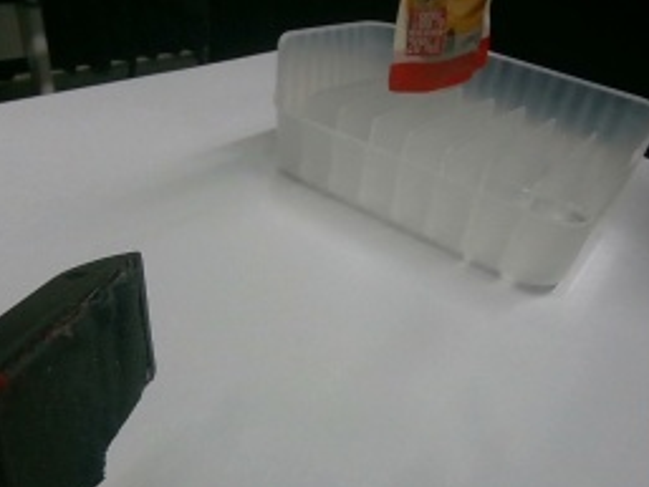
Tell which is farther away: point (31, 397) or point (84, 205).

point (84, 205)

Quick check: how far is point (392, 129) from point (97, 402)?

about 11.9 inches

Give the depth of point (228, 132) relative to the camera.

about 17.9 inches

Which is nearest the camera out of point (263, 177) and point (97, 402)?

point (97, 402)

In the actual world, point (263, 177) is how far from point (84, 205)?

about 4.6 inches

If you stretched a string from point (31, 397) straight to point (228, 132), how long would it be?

about 16.0 inches

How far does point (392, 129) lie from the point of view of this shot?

about 13.9 inches

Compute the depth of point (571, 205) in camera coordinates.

about 15.5 inches

